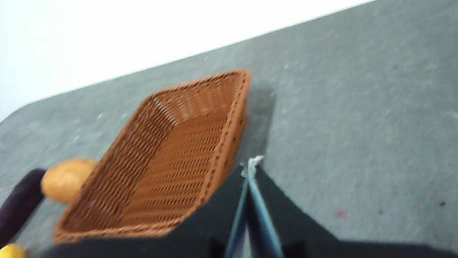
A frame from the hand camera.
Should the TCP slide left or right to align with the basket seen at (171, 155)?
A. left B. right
A. left
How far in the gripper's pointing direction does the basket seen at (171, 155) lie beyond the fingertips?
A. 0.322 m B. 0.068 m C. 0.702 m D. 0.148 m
A. 0.322 m
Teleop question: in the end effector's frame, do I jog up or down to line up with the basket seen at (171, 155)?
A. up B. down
B. down
